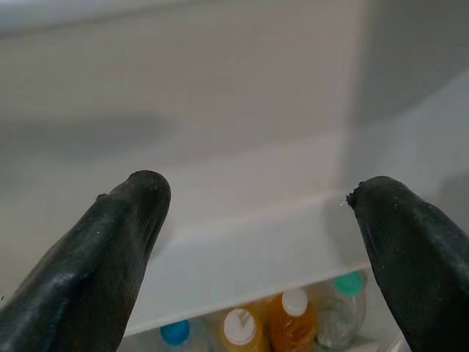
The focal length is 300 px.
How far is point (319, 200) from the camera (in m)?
0.246
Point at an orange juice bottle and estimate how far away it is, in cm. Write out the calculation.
Pixel: (242, 326)
Endpoints: (221, 329), (261, 329)
Size in the image = 261 − 221 = 40 px
Physical size ≈ 4.9 cm
Distance from the camera = focal length × physical size / size in the image = 300 × 4.9 / 40 = 36.8 cm
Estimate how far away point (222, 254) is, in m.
0.242
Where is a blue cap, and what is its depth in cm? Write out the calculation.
Pixel: (174, 334)
Endpoints: (162, 337), (189, 330)
Size in the image = √((189 − 162)² + (337 − 330)²) = 28 px
Physical size ≈ 2.9 cm
Distance from the camera = focal length × physical size / size in the image = 300 × 2.9 / 28 = 31.1 cm
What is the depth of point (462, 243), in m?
0.062
